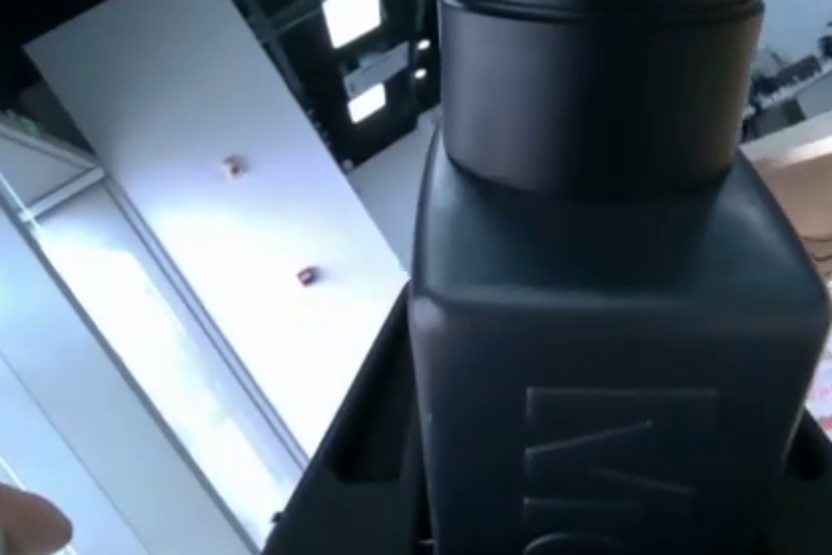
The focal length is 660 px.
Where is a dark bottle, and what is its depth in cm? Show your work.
Location: (619, 300)
Endpoints: (414, 275), (817, 275)
Apparent size = 817 - 414 = 403 px
Actual size ≈ 3.6 cm
Distance = focal length · actual size / apparent size = 660 · 3.6 / 403 = 5.9 cm
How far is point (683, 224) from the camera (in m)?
0.06
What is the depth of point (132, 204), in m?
3.13
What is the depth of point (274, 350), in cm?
326.4
